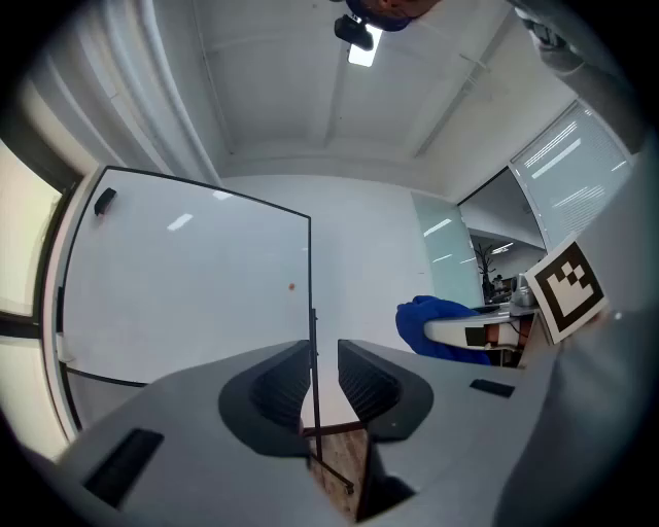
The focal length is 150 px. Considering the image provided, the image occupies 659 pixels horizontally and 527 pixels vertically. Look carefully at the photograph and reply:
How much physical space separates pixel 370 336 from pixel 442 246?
1.294 m

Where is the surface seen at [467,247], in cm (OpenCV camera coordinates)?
(182.7, -21.1, 158.8)

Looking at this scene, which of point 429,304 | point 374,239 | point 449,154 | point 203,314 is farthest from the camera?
point 449,154

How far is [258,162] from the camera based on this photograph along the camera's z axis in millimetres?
1688

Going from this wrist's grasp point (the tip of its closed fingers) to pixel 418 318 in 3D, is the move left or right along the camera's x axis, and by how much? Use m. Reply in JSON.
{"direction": "right", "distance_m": 0.110}

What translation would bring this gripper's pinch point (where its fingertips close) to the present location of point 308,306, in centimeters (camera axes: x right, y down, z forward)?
(-10.9, 18.5, 74.1)

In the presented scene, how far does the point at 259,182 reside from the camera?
151.8 cm

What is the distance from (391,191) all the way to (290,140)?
153.2 centimetres

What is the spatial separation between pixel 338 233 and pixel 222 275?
1024 mm

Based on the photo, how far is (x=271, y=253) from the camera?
30.61 inches

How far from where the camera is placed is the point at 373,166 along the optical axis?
185.6 centimetres

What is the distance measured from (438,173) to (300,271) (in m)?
2.635

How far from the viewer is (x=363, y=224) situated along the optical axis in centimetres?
145.7

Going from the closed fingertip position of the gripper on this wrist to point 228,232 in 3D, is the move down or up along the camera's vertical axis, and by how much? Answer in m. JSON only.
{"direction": "up", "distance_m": 0.204}

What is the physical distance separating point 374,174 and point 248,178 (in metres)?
1.528

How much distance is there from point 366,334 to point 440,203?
192.4 centimetres

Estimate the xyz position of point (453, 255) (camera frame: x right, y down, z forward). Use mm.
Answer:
(1486, -95, 1515)

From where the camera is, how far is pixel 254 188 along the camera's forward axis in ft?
4.880

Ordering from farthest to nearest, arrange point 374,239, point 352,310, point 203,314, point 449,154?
point 449,154
point 374,239
point 352,310
point 203,314

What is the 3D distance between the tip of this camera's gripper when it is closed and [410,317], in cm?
13.0

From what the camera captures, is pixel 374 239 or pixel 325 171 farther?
pixel 325 171

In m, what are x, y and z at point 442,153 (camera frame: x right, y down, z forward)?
(1.818, -1.730, 1.791)

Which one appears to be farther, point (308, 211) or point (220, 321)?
point (308, 211)

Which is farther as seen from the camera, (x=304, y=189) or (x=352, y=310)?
(x=304, y=189)

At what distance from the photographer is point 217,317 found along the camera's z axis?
553 mm

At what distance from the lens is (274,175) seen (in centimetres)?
156.4

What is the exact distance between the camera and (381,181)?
1734 millimetres
